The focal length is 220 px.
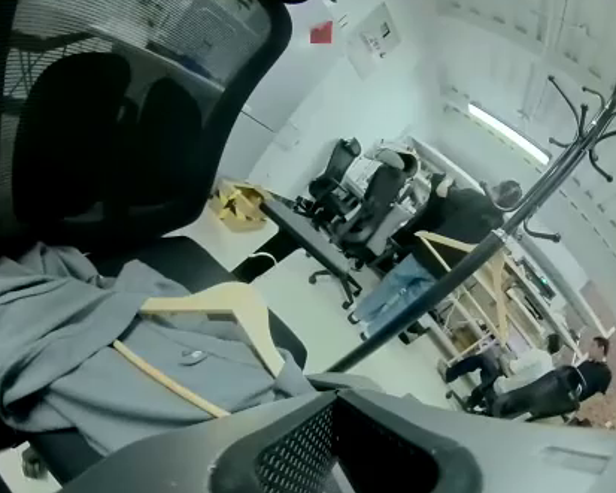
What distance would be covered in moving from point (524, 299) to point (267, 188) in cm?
318.9

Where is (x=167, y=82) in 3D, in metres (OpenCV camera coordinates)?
(-0.217, -0.253, 0.285)

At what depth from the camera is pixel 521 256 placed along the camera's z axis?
2.209 meters

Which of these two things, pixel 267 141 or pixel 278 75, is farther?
pixel 267 141

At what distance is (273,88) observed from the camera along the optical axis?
1.281 metres

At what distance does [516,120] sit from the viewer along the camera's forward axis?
6.453 feet

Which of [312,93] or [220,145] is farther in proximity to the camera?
[312,93]

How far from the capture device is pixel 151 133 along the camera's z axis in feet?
1.041

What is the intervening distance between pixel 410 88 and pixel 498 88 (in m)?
1.086

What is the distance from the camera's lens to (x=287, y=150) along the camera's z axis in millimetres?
2082

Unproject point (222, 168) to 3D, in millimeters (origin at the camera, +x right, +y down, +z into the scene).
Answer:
(-593, -548, 1514)

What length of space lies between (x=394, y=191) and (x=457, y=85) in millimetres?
2699

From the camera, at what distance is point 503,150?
263.7 cm

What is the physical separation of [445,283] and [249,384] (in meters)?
0.534

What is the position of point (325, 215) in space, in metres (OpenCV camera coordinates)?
(0.209, -0.365, 2.663)

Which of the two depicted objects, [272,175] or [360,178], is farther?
[360,178]

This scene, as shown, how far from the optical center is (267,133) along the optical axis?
1.513 meters

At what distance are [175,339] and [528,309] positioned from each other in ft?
10.463

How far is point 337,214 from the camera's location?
2.499 meters

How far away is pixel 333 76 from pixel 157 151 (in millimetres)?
1962

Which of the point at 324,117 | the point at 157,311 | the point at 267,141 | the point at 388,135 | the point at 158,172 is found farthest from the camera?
the point at 388,135

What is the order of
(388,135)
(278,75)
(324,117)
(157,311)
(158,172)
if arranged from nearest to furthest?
1. (157,311)
2. (158,172)
3. (278,75)
4. (324,117)
5. (388,135)

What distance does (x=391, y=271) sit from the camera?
5.071ft
